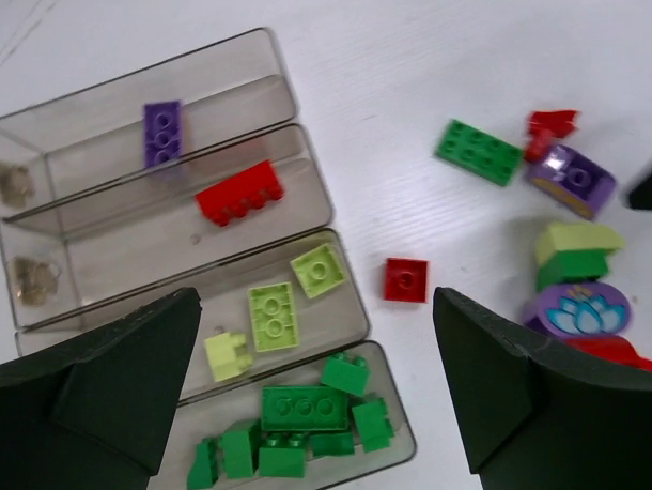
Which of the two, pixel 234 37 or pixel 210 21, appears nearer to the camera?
pixel 234 37

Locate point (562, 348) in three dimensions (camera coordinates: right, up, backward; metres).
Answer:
(0.051, -0.022, -0.089)

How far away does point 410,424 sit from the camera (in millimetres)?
312

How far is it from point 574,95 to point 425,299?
0.706 ft

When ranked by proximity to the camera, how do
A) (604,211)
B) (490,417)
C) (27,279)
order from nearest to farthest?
(490,417), (27,279), (604,211)

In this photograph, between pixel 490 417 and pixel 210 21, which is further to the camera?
pixel 210 21

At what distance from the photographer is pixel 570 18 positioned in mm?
356

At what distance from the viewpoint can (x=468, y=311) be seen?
0.373 ft

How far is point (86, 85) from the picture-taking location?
0.376m

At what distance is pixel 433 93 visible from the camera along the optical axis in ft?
1.159

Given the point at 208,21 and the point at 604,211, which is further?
the point at 208,21

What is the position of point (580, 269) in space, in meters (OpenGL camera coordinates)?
(0.173, -0.016, -0.280)

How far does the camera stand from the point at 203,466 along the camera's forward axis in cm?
29.9

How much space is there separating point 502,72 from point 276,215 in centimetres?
22.7

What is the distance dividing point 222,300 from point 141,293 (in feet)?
0.223

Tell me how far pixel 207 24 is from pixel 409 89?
19.2 cm

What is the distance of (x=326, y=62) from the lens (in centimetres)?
36.5

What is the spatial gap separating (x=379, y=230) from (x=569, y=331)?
15.1cm

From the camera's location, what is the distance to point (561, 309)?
0.932 ft

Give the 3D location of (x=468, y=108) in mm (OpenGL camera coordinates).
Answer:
(120, 114, -349)

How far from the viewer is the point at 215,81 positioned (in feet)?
1.175

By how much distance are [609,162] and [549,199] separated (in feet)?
0.193

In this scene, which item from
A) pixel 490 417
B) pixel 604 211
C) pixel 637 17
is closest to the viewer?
pixel 490 417
